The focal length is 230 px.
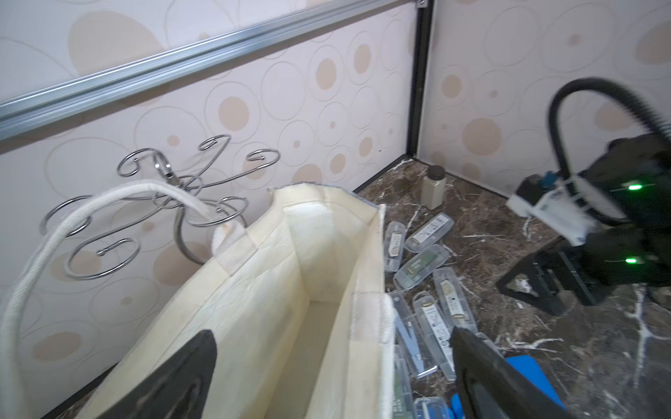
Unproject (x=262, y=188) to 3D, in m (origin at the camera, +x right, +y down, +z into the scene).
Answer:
(-0.166, -0.045, 0.552)

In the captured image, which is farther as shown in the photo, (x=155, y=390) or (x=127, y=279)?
(x=127, y=279)

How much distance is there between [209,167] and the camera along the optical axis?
0.46m

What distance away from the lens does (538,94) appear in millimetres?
521

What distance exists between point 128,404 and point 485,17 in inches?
29.77

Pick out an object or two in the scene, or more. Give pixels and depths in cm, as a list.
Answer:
- canvas bag (254, 308): 29.7 cm

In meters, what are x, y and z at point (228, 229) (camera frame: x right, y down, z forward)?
(-0.104, 0.020, 0.233)

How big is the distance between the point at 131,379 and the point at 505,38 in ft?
2.58

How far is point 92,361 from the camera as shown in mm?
461

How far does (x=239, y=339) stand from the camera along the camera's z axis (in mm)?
283

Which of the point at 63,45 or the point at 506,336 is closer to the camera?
the point at 63,45

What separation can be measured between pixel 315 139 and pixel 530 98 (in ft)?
1.65

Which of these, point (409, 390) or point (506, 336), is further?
point (506, 336)

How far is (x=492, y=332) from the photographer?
41.5cm

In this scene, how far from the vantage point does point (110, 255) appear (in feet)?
1.34

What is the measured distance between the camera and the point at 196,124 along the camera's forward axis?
40.8 centimetres

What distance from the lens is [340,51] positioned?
521mm

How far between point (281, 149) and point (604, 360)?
66.8 centimetres
